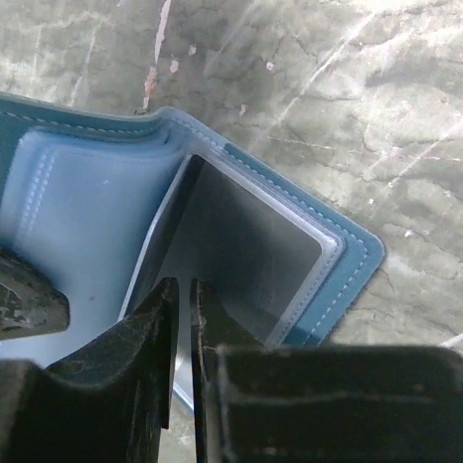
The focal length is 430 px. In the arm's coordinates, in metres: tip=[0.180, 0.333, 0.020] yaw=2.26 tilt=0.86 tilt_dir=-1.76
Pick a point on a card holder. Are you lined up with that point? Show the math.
Card holder: pixel (127, 201)
Where the gripper would land, going straight down: (204, 281)
Error right in the picture ≈ 0.000 m
Error up in the picture ≈ 0.034 m
Picture right, in the arm's axes = (cos(yaw), sin(yaw)) = (cos(2.26), sin(2.26)) = (-0.636, 0.772)
Picture up, in the arm's axes = (-sin(yaw), cos(yaw)) = (-0.772, -0.636)
Move = error right · picture right + error up · picture up = 0.000 · (-0.636, 0.772) + 0.034 · (-0.772, -0.636) = (-0.026, -0.022) m
Goal = tip + move = (0.180, 0.333) + (-0.026, -0.022) = (0.154, 0.311) m
Length of the move = √((-0.026)² + (-0.022)²) = 0.034 m
Lined up (within 0.02 m)? 0.034 ≥ 0.02, so no
